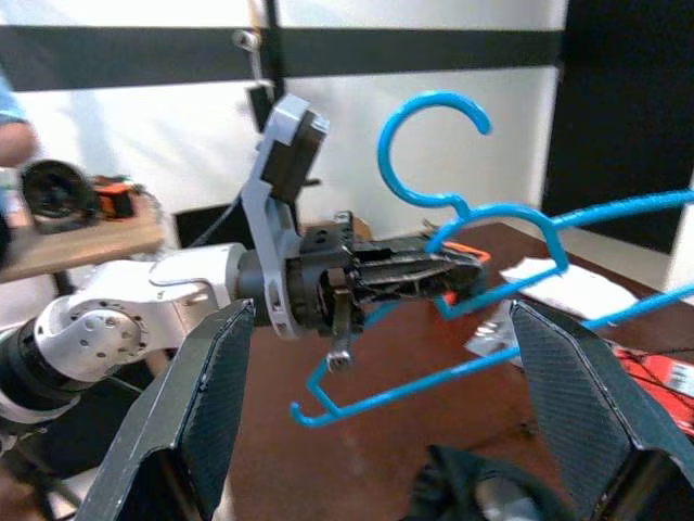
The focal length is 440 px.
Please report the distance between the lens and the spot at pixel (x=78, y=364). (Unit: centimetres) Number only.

26.3

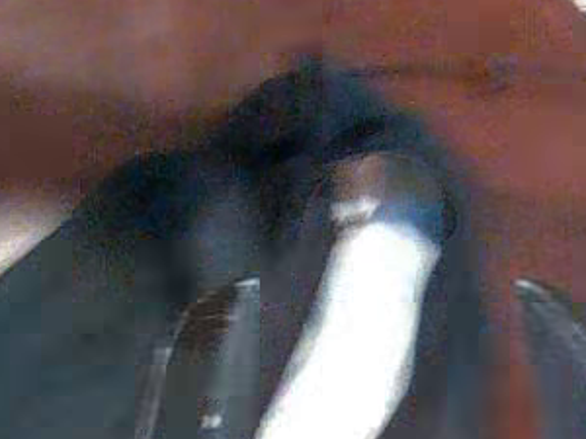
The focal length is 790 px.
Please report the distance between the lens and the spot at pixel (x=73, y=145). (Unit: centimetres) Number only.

31.3

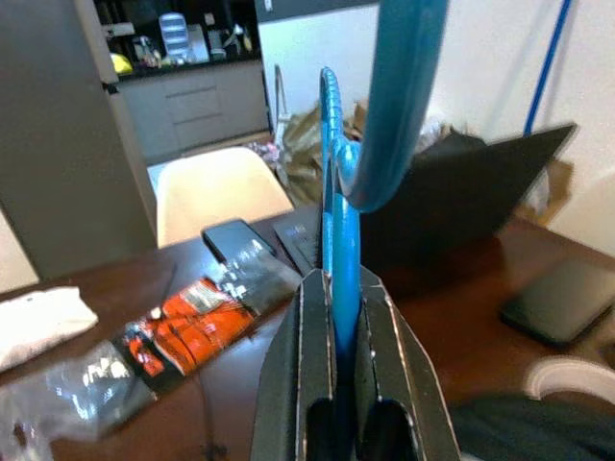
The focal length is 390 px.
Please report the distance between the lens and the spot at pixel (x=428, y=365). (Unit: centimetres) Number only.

7.3

